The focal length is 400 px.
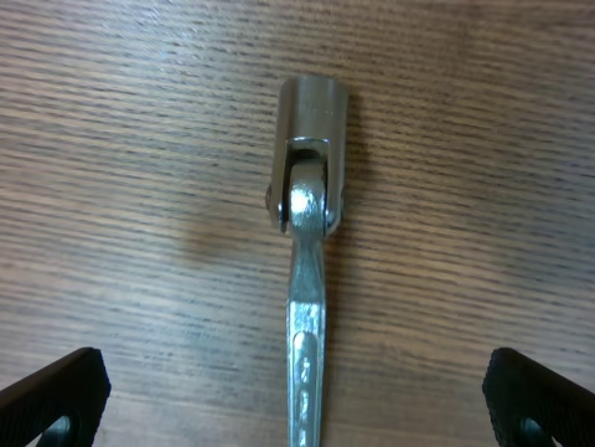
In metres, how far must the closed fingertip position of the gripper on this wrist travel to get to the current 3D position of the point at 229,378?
0.048

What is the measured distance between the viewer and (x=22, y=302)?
13.2 centimetres

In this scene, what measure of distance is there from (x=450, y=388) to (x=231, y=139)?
0.335ft

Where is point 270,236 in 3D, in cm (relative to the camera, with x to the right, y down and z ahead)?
(-0.8, 0.4, 11.6)

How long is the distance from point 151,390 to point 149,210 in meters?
0.066

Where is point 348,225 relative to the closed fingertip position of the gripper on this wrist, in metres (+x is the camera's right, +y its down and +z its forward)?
(0.015, -0.033, 0.018)

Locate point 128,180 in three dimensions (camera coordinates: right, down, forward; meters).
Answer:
(-0.048, -0.012, 0.115)

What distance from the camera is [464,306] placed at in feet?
0.386

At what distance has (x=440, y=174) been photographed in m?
0.106

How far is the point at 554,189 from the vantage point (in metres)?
0.104

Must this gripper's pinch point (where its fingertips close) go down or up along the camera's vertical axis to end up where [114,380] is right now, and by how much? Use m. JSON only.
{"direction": "down", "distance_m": 0.021}

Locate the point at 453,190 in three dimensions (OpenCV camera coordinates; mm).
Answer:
(42, -9, 107)

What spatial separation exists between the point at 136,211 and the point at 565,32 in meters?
0.120

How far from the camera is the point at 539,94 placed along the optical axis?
0.098 m

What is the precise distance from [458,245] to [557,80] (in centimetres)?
4.7

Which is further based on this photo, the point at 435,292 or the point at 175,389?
the point at 175,389

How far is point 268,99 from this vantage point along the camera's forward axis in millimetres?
104

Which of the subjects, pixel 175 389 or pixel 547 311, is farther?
pixel 175 389

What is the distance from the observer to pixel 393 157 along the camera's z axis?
106 millimetres

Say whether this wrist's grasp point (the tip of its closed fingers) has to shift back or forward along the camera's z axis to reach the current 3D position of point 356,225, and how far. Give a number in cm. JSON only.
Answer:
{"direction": "forward", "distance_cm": 1.8}

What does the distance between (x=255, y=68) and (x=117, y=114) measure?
40mm

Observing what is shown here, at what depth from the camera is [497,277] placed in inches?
4.48

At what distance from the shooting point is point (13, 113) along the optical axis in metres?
0.112
